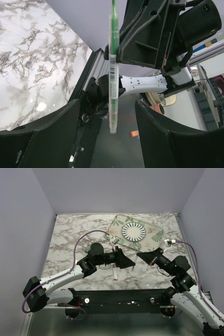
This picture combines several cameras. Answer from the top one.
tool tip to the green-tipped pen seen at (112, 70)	1.5 in
